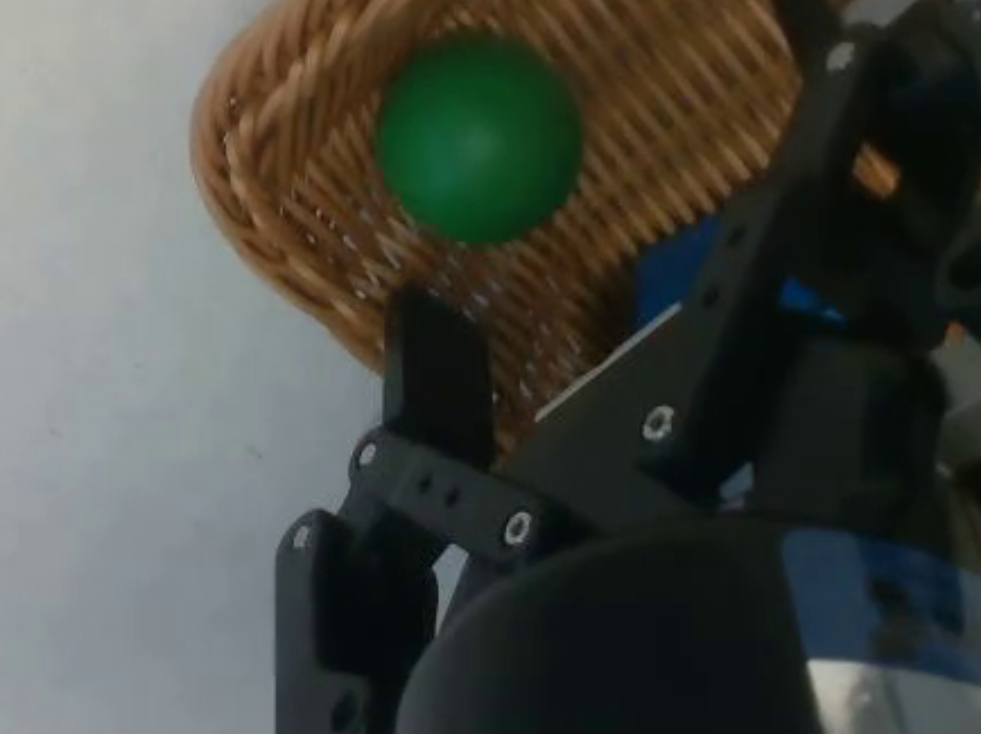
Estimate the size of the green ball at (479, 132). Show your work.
Actual size ~ 4.4 cm
Endpoints: (479, 32), (479, 245)
Size in the image = 245 - 32 = 213 px
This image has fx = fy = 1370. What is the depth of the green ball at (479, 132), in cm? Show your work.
Depth = focal length * actual size / size in the image = 1370 * 4.4 / 213 = 28.3 cm
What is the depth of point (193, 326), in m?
0.371
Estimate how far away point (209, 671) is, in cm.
46.4
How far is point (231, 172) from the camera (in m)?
0.269
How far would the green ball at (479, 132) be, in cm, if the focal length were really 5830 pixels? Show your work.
Depth = focal length * actual size / size in the image = 5830 * 4.4 / 213 = 120.4 cm
